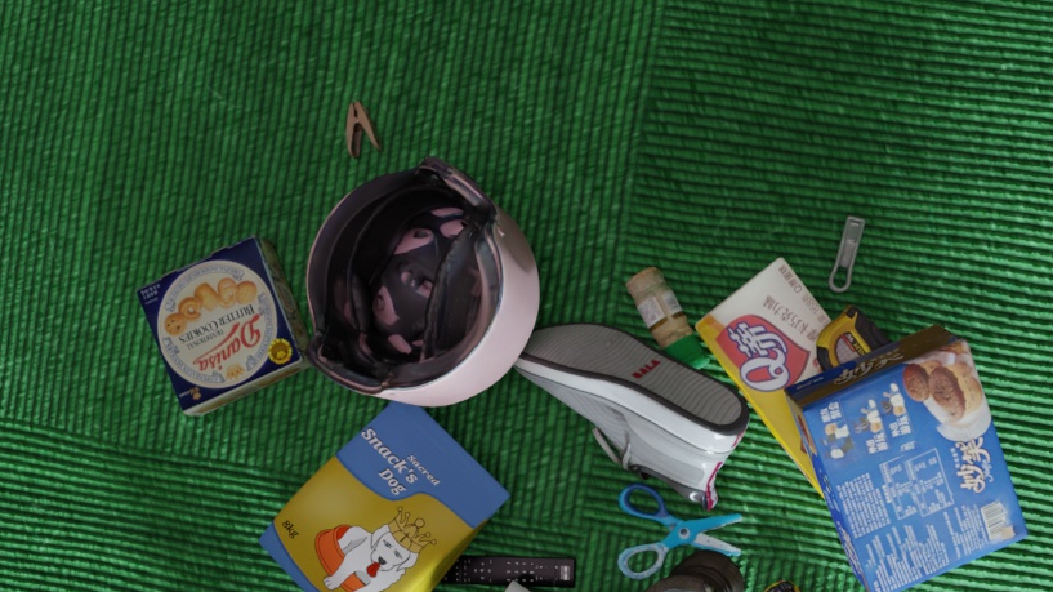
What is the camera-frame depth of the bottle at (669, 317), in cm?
117.4
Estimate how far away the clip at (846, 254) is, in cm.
115.0
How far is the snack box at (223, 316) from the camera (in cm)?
123.5
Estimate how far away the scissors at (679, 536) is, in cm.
118.7
